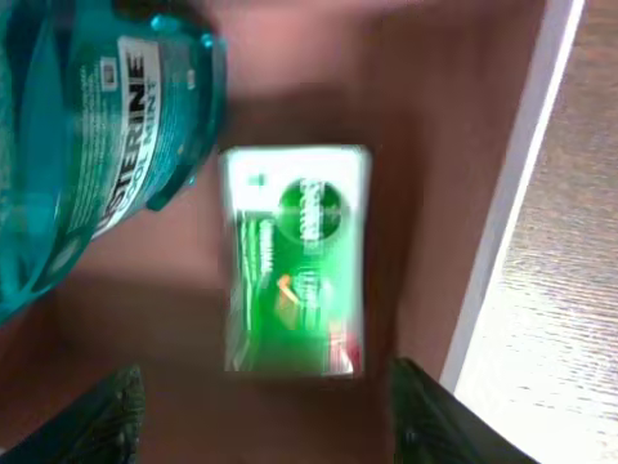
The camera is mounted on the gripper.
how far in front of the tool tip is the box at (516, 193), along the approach The box at (516, 193): 3.0 centimetres.
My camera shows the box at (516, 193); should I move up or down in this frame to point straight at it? Nudge it up.
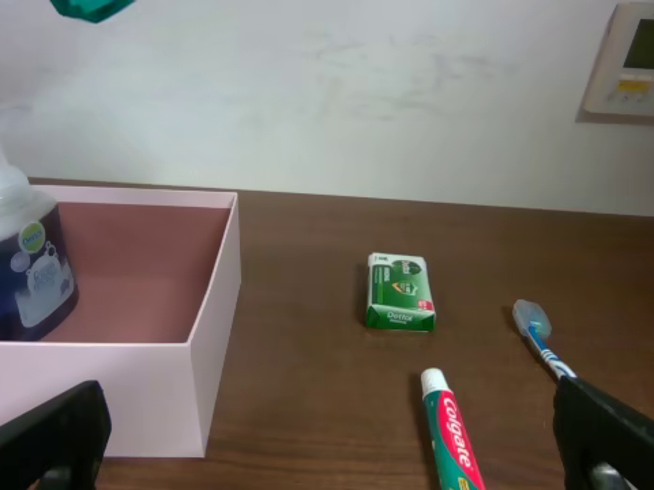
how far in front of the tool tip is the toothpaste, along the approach The toothpaste: 12.2 centimetres.
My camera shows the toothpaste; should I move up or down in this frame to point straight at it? Nudge it down.
